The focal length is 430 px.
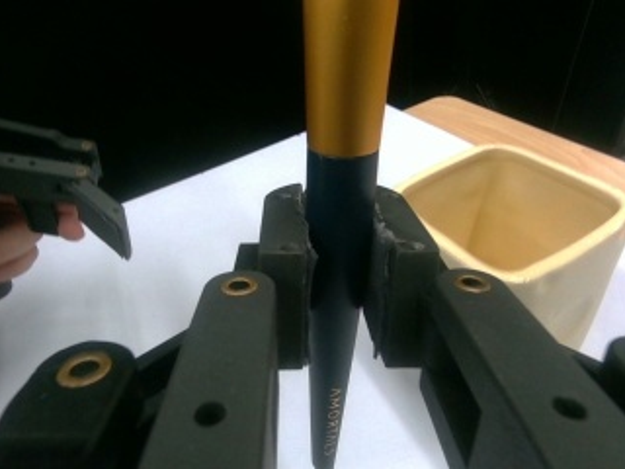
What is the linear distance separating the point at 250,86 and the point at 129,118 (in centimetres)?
22.6

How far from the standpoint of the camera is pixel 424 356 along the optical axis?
0.262 ft

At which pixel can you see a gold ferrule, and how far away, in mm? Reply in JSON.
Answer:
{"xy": [348, 90], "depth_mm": 72}

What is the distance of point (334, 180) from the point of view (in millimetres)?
84

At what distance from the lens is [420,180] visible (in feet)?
0.711

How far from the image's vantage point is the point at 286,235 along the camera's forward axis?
8.4cm

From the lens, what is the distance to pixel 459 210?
245 millimetres

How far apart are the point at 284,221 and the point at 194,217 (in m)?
0.342

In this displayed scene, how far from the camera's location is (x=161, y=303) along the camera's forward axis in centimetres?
33.2

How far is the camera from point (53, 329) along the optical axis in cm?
32.5

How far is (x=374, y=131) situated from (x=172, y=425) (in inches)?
2.31

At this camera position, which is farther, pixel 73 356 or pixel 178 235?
pixel 178 235

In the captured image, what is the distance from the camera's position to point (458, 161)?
224mm

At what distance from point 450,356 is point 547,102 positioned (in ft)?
4.701

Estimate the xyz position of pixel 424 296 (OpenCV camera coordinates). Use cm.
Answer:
(2.1, 1.1, 8.0)

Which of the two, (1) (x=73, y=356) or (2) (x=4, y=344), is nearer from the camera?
(1) (x=73, y=356)

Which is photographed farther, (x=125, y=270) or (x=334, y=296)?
(x=125, y=270)

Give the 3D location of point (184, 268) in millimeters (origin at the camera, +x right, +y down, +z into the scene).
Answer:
(-109, 29, 359)
